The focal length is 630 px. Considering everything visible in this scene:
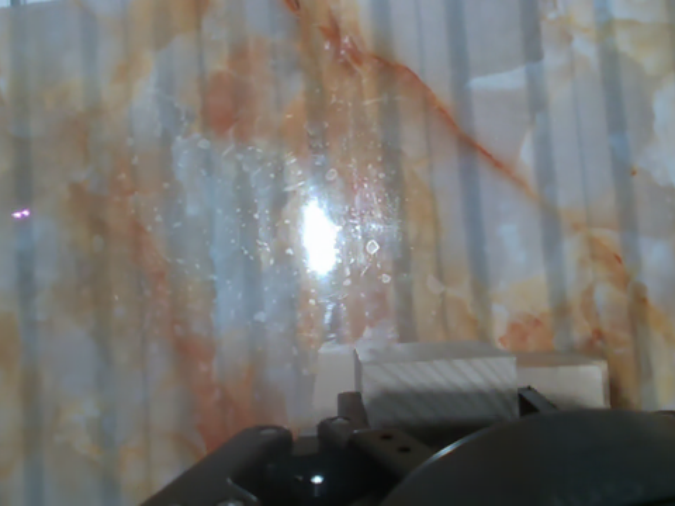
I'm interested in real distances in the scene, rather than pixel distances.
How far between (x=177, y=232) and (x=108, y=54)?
0.121m

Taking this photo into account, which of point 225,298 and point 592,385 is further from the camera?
point 225,298

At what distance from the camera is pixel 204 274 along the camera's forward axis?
385 millimetres

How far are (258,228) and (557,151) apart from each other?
0.615ft

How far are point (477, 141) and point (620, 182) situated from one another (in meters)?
0.089

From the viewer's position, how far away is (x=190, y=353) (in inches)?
14.98

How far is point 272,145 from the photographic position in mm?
391

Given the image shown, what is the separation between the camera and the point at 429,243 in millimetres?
384

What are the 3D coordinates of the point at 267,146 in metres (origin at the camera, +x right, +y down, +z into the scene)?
(-0.043, -0.065, 0.391)

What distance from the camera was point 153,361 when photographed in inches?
14.96

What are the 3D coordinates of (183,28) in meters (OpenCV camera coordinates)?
(-0.096, -0.140, 0.398)

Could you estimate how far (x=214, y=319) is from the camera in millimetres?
382

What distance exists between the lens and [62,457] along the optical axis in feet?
1.233

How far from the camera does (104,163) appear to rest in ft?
1.282

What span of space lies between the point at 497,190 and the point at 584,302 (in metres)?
0.084

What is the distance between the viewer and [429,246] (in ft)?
1.258

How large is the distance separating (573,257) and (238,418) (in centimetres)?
22.1

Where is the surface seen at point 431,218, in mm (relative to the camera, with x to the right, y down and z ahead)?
(57, -21, 385)

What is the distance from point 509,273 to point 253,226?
0.157 meters

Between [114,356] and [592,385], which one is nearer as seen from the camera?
[592,385]
